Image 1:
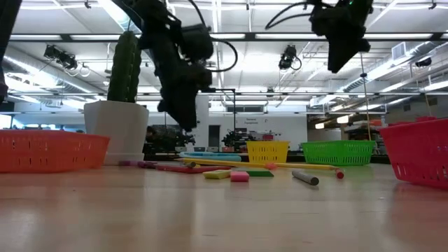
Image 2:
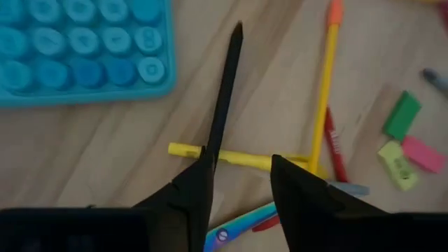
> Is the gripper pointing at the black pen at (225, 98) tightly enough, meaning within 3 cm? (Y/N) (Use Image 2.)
Y.
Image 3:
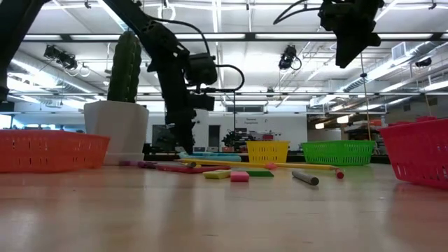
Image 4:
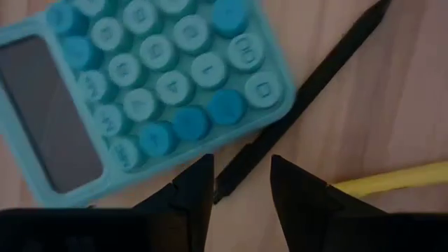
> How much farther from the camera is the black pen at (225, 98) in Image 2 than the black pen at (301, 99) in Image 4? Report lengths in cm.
5.3
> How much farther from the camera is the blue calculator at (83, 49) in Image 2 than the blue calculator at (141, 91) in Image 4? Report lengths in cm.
2.5
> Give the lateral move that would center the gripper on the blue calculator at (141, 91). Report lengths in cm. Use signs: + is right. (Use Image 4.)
-5.2
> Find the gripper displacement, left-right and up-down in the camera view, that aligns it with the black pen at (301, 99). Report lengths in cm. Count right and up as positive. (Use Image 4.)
[+3.1, +2.8]
